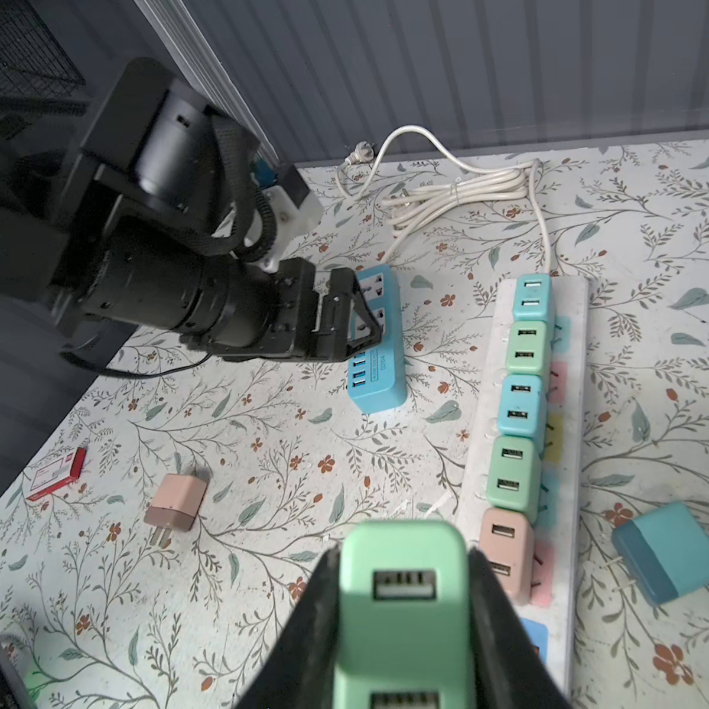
- If you guide a person facing the camera toward the plug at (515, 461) by clock directions, with 12 straight ahead, is it closer to 9 o'clock or 3 o'clock? Answer in JSON.
- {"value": "9 o'clock"}
- Sorting by position in the frame with the highest in the image listed first, which of the white power strip or the plug comes first? Answer in JSON.
- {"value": "the plug"}
